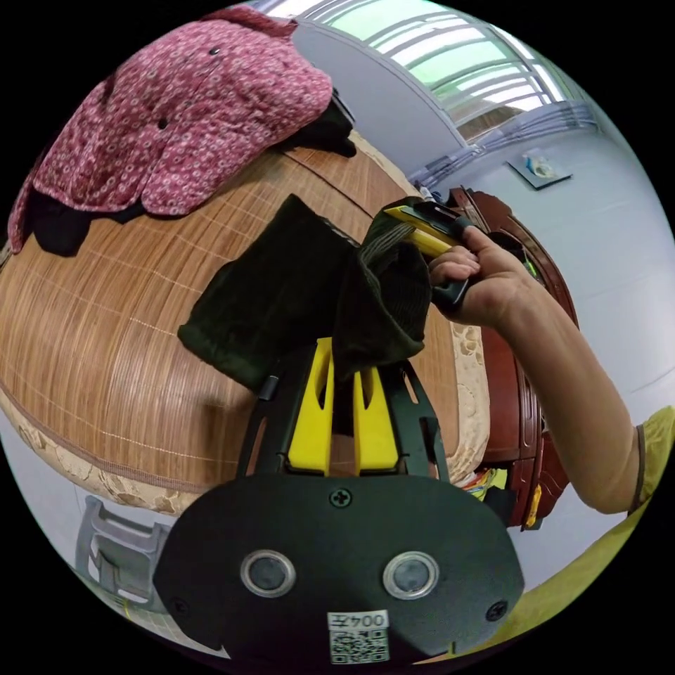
Give me the depth of the spot at pixel (186, 446). In centimetres, please. Just the number.
Answer: 18.2
Seen from the camera, which is farther off, the spot at pixel (476, 434) or the spot at pixel (209, 398)?
Answer: spot at pixel (476, 434)
Could you work out the distance between the spot at pixel (249, 376) and the spot at pixel (270, 185) in centimetres? Just the number.
Answer: 43.9
How much is the distance from the spot at pixel (451, 434) to the spot at pixel (476, 434) in centimetres? Just the number.
Answer: 20.1
Please report the distance between the lens and the spot at pixel (166, 382). In centimetres, please. Just the number.
Answer: 18.8
